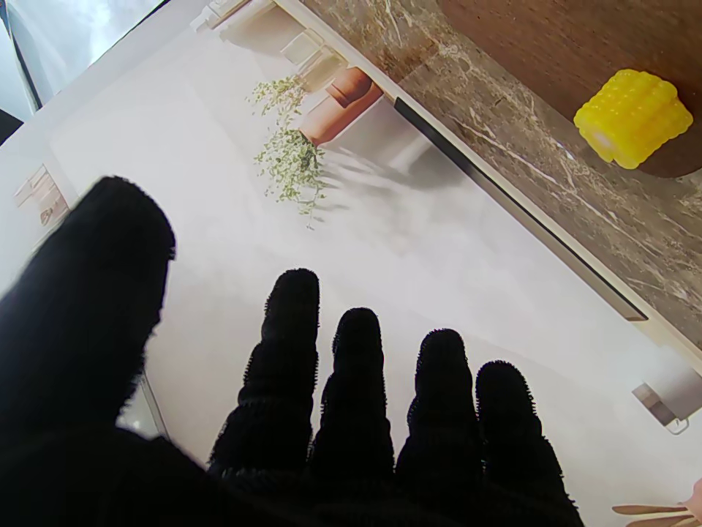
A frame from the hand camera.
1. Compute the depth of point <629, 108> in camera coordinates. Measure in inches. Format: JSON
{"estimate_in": 8.4}
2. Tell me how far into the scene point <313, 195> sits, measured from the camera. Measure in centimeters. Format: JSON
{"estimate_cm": 71.8}
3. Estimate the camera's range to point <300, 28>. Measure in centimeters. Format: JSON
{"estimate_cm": 82.8}
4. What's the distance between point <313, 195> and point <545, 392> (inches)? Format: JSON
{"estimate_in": 18.5}
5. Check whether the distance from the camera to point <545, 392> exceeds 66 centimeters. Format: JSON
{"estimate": false}
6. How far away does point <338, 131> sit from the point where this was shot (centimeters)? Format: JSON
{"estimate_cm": 73.8}
